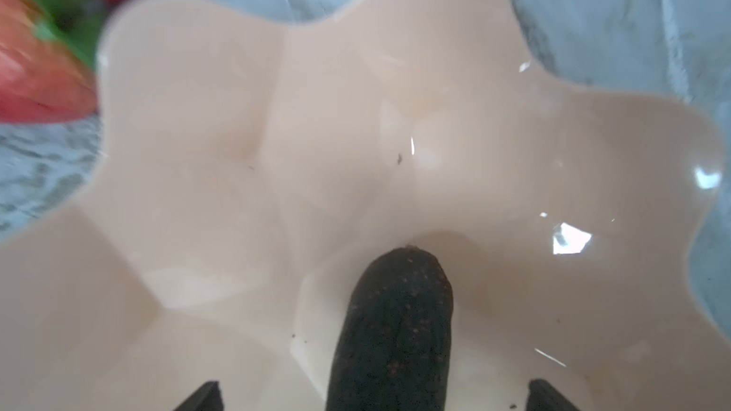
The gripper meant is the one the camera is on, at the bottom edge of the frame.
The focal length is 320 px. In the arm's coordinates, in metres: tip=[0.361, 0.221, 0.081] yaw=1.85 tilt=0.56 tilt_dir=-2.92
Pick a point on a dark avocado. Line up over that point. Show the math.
Dark avocado: at (390, 367)
Where the gripper would land: (370, 377)
Gap right in the picture ≈ 0.006 m
Gap up in the picture ≈ 0.002 m
Picture right, in the arm's axes = (cos(yaw), sin(yaw)) = (cos(1.85), sin(1.85)) = (-0.276, 0.961)
Picture up, in the arm's axes = (-sin(yaw), cos(yaw)) = (-0.961, -0.276)
Move = gap right × picture right + gap up × picture up = 0.006 × (-0.276, 0.961) + 0.002 × (-0.961, -0.276) = (-0.004, 0.005) m
New position = tip + move = (0.361, 0.221) + (-0.004, 0.005) = (0.357, 0.226) m
Distance to move = √((-0.004)² + 0.005²) = 0.006 m
Lined up to begin with (within 0.02 m)? 0.006 < 0.02, so yes
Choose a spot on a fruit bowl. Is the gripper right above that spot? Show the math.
Fruit bowl: at (203, 132)
Where the gripper would land: (370, 377)
Gap right in the picture ≈ -0.060 m
Gap up in the picture ≈ 0.080 m
Picture right, in the arm's axes = (cos(yaw), sin(yaw)) = (cos(1.85), sin(1.85)) = (-0.276, 0.961)
Picture up, in the arm's axes = (-sin(yaw), cos(yaw)) = (-0.961, -0.276)
Move = gap right × picture right + gap up × picture up = -0.060 × (-0.276, 0.961) + 0.080 × (-0.961, -0.276) = (-0.060, -0.080) m
New position = tip + move = (0.361, 0.221) + (-0.060, -0.080) = (0.301, 0.141) m
Distance to move = √((-0.060)² + (-0.080)²) = 0.100 m
Lined up (within 0.02 m)? 0.100 ≥ 0.02, so no
